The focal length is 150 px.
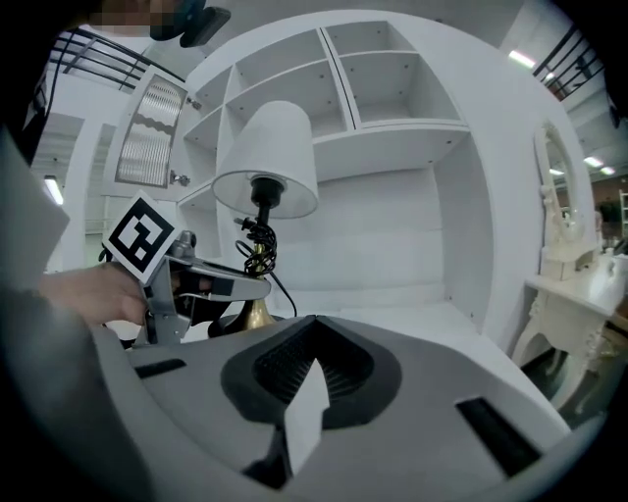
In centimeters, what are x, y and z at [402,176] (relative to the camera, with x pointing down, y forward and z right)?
(-27.8, 51.2, 34.5)

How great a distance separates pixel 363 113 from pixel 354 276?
2.247 ft

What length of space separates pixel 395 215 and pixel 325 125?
500 millimetres

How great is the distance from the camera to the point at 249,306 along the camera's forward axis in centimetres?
18.5

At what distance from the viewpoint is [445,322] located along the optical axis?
0.369 metres

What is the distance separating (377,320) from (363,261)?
234mm

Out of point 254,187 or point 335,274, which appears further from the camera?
point 335,274

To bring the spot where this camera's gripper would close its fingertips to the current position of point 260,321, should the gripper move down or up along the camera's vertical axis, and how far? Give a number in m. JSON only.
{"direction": "down", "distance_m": 0.050}

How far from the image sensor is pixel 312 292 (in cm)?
64.7

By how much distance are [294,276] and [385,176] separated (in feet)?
1.924

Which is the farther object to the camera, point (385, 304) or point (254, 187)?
point (385, 304)

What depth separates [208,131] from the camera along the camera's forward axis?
19.24 inches

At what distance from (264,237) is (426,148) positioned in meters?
0.519

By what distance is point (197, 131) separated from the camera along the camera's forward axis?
43.8cm

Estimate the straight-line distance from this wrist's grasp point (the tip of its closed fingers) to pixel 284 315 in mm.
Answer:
502

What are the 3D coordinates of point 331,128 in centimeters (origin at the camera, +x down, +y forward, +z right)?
(-53.1, 56.4, 6.6)

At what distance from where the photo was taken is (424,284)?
508 millimetres

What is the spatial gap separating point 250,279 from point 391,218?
1.794ft

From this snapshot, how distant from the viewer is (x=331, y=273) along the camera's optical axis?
2.060 feet

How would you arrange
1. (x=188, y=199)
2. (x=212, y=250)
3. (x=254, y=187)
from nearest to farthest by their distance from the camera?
1. (x=254, y=187)
2. (x=188, y=199)
3. (x=212, y=250)

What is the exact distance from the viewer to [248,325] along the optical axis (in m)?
0.177

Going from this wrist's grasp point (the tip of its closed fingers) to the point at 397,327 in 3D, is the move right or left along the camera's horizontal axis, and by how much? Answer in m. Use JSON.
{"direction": "right", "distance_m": 0.275}

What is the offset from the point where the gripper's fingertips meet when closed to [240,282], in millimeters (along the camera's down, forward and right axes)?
(-10, 53, -82)

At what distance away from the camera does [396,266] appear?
1.777ft

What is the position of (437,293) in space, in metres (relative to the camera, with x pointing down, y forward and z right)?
(0.194, 0.489, 0.491)

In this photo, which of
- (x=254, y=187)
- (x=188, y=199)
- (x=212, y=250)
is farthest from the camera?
(x=212, y=250)
